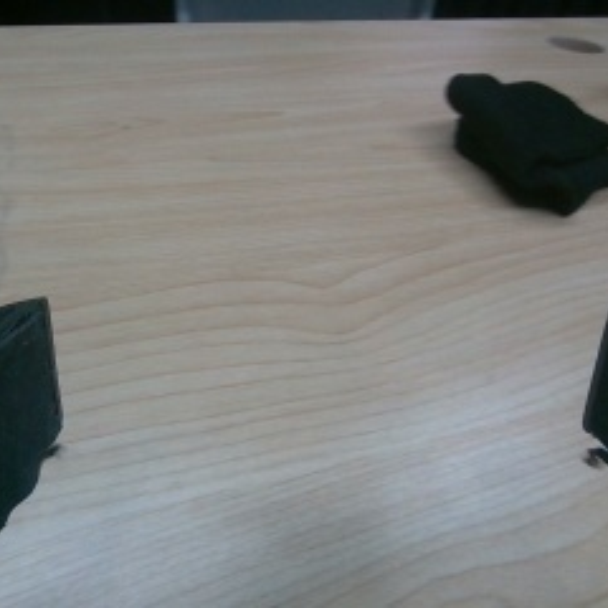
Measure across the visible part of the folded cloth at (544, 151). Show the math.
True span ≈ 9.4 cm
Edge pixels: (448, 86), (601, 189)
Apparent span = √((601 − 448)² + (189 − 86)²) = 184 px
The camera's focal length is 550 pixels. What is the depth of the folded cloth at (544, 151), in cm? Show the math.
Depth = focal length × true span ÷ apparent span = 550 × 9.4 ÷ 184 = 28.1 cm
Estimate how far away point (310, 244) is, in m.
0.23
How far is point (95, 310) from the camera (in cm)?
19.3
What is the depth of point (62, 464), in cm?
14.7
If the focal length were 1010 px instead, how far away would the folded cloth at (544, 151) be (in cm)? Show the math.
Depth = focal length × true span ÷ apparent span = 1010 × 9.4 ÷ 184 = 51.6 cm
